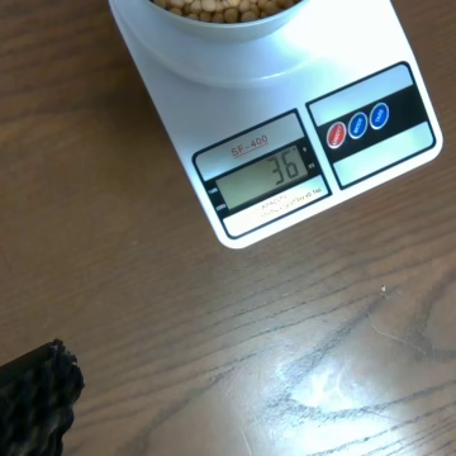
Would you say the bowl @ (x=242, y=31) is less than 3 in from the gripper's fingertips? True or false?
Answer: False
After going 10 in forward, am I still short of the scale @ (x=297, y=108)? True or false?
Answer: False
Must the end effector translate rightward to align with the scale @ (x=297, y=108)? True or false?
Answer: True
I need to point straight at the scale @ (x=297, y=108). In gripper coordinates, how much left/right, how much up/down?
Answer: Right: 0.5 in, up: 1.2 in
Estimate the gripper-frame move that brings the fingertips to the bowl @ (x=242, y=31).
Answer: Left: 0.5 in, up: 2.8 in, forward: 5.2 in
